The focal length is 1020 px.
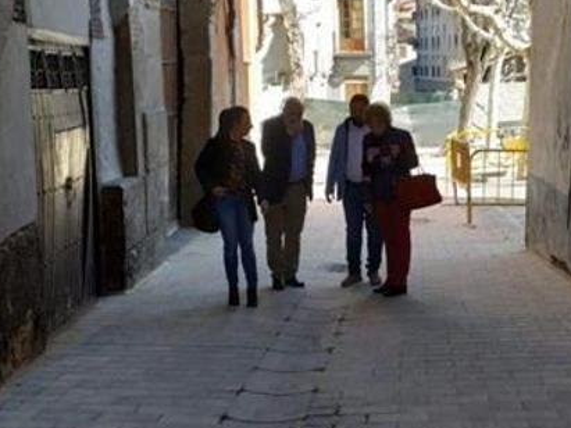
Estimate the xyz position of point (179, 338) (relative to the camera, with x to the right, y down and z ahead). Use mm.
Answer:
(-691, 815, 6774)

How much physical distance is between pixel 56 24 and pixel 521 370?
3.84 m

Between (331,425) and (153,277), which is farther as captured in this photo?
(153,277)

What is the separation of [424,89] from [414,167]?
71159 mm

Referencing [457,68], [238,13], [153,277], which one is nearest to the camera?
[153,277]

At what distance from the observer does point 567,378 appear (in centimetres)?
550

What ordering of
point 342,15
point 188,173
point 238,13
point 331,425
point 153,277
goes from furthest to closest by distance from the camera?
1. point 342,15
2. point 238,13
3. point 188,173
4. point 153,277
5. point 331,425

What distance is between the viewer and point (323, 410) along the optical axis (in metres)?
5.03

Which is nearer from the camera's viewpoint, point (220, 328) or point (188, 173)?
point (220, 328)

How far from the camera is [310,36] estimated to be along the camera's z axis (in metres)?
34.7

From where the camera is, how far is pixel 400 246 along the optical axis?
8.09 meters

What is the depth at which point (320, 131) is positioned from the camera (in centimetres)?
3067

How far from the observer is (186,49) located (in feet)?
40.5

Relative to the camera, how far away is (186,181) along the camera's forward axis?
1246cm

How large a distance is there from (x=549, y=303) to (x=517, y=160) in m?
11.9

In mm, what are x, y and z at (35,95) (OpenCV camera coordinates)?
(-1604, -764, 6612)

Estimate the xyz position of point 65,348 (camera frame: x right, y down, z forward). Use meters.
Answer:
(-1.39, 0.85, 6.56)

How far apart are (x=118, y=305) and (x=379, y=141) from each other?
2426 millimetres

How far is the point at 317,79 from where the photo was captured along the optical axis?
36099 millimetres

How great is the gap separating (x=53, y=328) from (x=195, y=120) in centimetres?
583

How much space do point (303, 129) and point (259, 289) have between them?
4.53 feet

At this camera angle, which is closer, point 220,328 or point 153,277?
point 220,328

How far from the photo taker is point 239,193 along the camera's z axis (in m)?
7.83
